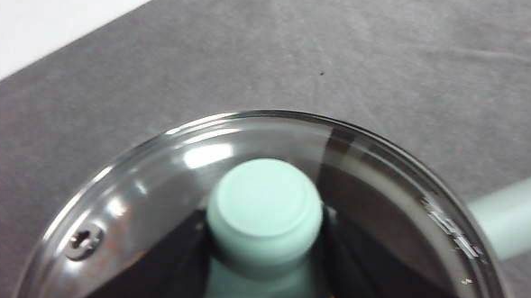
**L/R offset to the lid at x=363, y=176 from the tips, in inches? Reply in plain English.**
Maybe 1.6 in right.

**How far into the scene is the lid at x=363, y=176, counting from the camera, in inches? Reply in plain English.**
Roughly 7.1 in from the viewpoint.

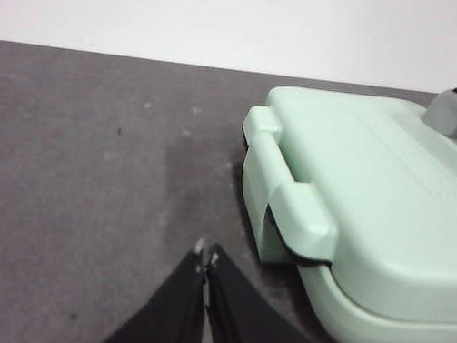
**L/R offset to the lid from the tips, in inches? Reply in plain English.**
Maybe 4.9 in right.

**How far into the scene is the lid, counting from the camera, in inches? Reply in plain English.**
Roughly 10.2 in from the viewpoint.

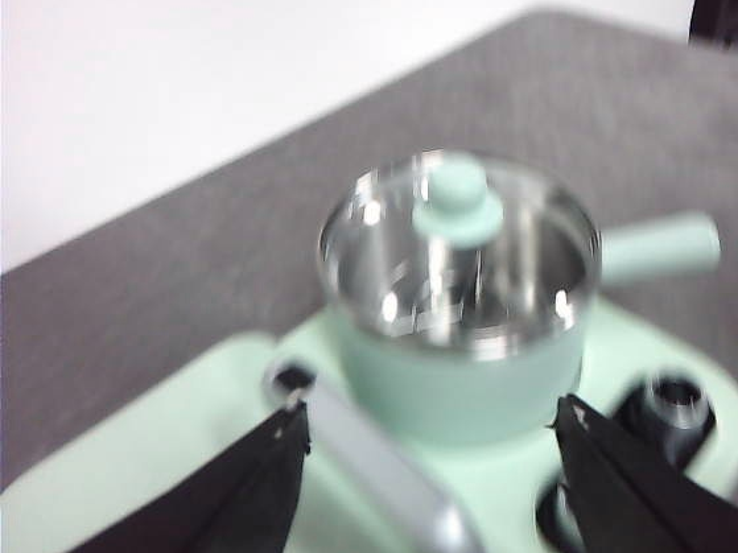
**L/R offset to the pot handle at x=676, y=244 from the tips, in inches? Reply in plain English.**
Maybe 5.8 in right.

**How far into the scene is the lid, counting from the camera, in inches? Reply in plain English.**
Roughly 12.3 in from the viewpoint.

